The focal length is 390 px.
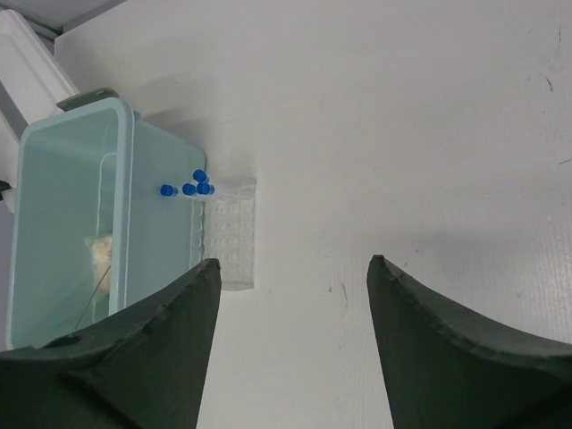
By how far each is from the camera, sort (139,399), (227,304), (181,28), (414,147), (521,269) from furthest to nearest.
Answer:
(181,28), (227,304), (414,147), (521,269), (139,399)

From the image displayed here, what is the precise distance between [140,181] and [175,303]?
1.094 feet

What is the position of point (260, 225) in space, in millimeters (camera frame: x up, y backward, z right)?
(-13, -467, -33)

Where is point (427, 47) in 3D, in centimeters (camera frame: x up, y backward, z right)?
(16.7, -38.1, 14.0)

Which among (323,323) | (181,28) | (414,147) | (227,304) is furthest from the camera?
(181,28)

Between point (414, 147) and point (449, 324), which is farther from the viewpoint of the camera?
point (414, 147)

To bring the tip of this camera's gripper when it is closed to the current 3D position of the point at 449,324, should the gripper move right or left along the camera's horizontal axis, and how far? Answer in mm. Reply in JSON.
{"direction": "right", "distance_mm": 35}

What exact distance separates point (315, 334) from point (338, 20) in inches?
13.95

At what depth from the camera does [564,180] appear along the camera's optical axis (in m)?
0.310

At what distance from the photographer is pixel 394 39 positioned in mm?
400

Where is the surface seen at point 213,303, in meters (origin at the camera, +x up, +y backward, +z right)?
(-0.031, -0.133, -0.026)

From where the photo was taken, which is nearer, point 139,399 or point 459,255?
point 139,399

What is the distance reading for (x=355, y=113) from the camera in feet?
1.363

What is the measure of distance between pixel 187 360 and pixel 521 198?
12.78 inches

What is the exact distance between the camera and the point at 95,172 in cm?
57.1

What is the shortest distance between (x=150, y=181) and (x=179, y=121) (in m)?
0.173

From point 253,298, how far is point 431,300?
384mm

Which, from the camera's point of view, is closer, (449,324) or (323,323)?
(449,324)

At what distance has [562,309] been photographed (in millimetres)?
303

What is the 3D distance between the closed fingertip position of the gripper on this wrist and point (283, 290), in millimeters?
301

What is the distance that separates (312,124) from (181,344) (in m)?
0.375

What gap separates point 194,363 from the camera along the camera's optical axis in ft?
0.356

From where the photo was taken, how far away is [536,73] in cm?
32.8

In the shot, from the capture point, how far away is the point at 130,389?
0.068 meters

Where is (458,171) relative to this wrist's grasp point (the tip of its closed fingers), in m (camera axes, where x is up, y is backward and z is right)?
(0.059, -0.206, 0.160)

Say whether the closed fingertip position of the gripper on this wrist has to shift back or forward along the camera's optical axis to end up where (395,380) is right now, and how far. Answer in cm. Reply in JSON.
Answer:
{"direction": "back", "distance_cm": 4.1}

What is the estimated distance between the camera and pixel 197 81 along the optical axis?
0.545m
